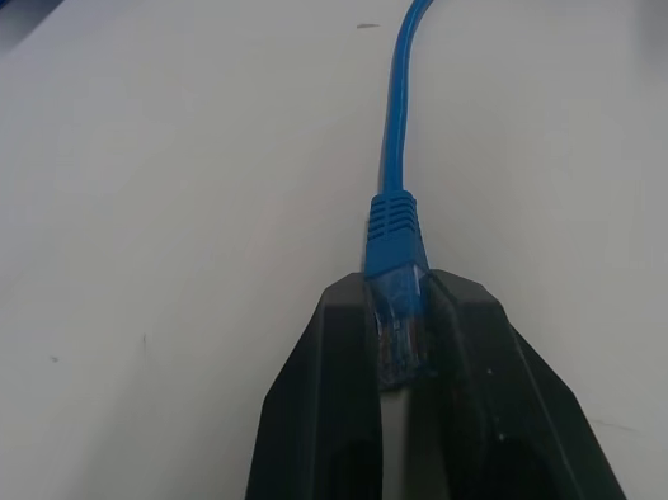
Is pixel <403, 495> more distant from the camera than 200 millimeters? No.
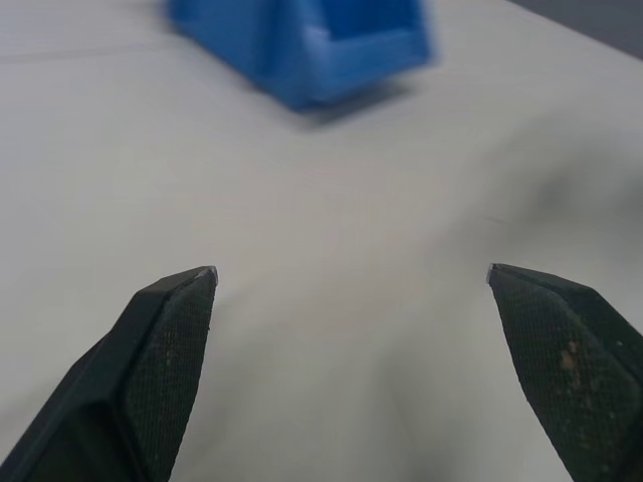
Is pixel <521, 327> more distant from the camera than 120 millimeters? No.
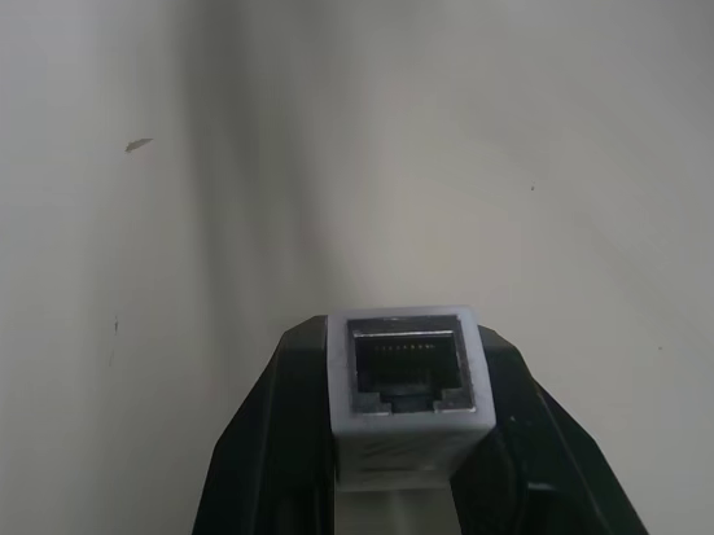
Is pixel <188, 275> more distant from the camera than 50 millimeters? Yes.
